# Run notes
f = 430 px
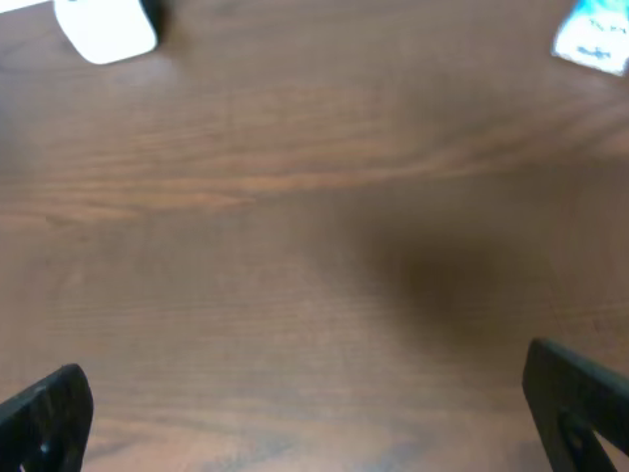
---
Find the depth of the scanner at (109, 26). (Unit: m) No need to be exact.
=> 0.42 m, roughly.
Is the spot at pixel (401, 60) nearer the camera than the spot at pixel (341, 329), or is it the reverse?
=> The spot at pixel (341, 329) is nearer.
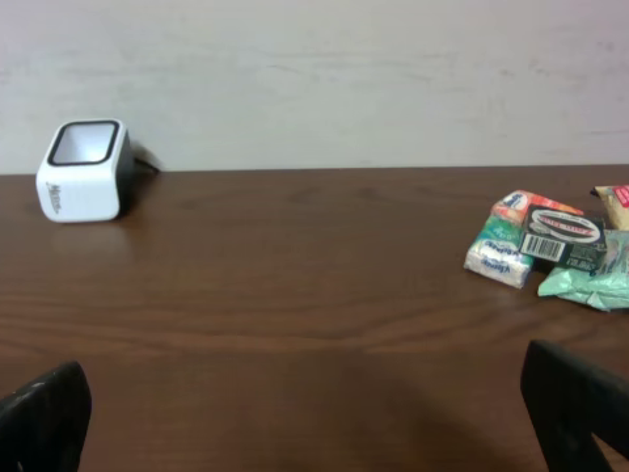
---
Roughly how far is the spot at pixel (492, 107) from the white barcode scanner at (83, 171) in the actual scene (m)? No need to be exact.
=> Approximately 0.51 m.
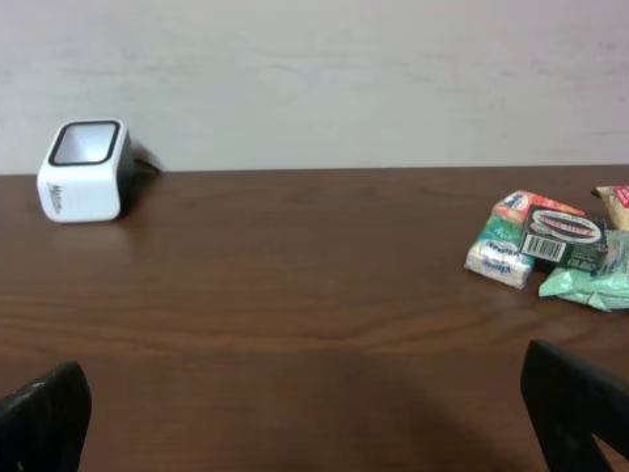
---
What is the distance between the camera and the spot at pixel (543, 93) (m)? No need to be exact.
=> Its depth is about 0.57 m.
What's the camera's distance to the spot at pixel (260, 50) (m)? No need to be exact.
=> Estimated at 0.52 m.
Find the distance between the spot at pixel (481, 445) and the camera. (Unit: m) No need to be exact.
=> Its depth is about 0.26 m.
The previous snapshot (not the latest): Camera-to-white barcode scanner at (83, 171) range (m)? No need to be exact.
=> Depth: 0.45 m.
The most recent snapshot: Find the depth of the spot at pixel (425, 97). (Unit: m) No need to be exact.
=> About 0.56 m from the camera.
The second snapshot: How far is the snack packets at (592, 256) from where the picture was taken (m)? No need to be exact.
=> The camera is 0.37 m from the snack packets at (592, 256).
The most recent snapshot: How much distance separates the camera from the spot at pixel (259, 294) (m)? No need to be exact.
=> Depth: 0.38 m.
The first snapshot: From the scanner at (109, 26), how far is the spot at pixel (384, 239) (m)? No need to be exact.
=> Close to 0.35 m.
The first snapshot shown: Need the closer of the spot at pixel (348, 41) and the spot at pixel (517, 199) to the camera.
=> the spot at pixel (517, 199)
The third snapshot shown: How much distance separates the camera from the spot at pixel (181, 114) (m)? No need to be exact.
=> I'd say 0.56 m.
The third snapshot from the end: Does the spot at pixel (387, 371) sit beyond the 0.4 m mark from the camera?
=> No.
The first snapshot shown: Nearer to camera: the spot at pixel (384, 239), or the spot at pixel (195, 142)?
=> It's the spot at pixel (384, 239).
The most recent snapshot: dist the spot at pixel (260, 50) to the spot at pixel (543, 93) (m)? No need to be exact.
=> That's roughly 0.37 m.
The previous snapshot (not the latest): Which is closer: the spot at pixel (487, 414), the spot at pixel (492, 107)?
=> Going with the spot at pixel (487, 414).
